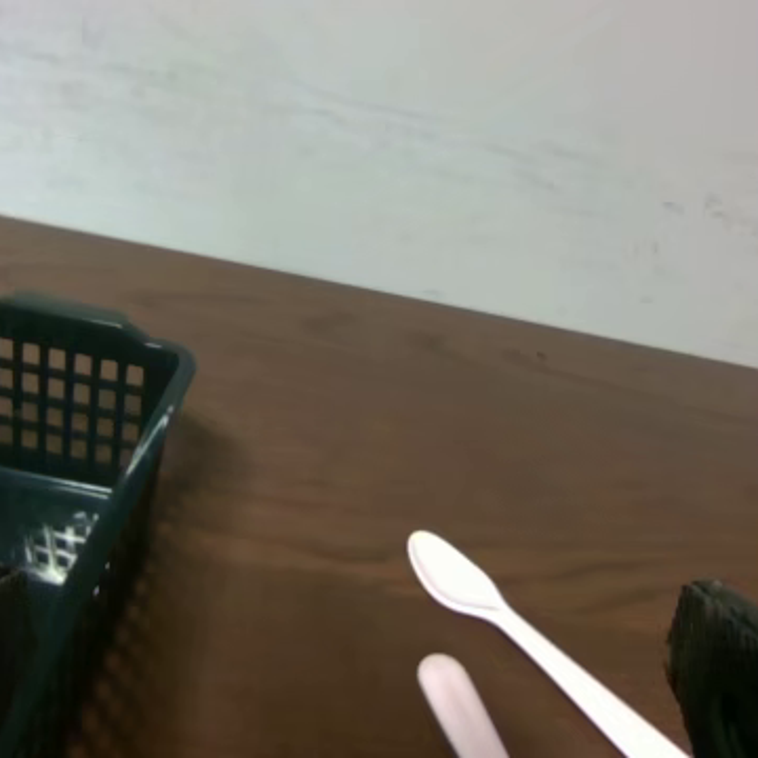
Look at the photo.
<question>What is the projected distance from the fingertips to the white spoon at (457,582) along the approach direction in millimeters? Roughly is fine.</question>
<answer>187 mm</answer>
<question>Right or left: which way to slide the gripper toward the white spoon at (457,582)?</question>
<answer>Right</answer>
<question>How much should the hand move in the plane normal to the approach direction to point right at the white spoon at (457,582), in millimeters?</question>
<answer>Right 53 mm and down 156 mm</answer>
